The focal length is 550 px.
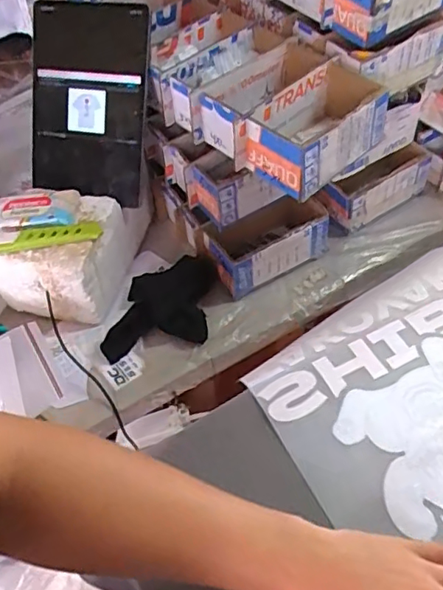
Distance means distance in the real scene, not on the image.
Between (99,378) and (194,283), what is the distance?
0.176 metres

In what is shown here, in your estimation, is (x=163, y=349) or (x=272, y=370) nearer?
(x=272, y=370)

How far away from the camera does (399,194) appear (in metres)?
0.816

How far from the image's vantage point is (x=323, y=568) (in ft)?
1.200

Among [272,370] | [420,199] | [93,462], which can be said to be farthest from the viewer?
[420,199]

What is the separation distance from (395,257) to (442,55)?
0.276m

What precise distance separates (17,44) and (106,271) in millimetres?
805

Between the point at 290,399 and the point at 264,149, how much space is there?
0.291 meters

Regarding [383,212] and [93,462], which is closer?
[93,462]

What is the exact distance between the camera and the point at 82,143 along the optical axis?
749 millimetres

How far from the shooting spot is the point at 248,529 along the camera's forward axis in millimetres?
365

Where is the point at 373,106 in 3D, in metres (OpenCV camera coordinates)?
(0.175, -0.217, 0.639)

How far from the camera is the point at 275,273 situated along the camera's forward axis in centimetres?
75.5

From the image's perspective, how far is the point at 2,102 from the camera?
46.49 inches

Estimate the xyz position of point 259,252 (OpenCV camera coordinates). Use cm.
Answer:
(4.9, -5.4, 70.7)

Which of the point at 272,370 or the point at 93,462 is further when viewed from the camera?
the point at 272,370

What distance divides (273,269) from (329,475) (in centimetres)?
34.0

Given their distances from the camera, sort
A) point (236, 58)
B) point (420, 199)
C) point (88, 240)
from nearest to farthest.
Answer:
point (88, 240), point (236, 58), point (420, 199)

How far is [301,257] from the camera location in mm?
770

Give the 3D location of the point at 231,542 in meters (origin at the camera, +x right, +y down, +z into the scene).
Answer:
(0.007, 0.160, 0.359)

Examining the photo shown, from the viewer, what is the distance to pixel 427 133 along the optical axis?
32.67 inches

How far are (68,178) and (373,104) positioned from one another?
39.3 centimetres

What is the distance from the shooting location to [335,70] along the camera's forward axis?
2.226 feet
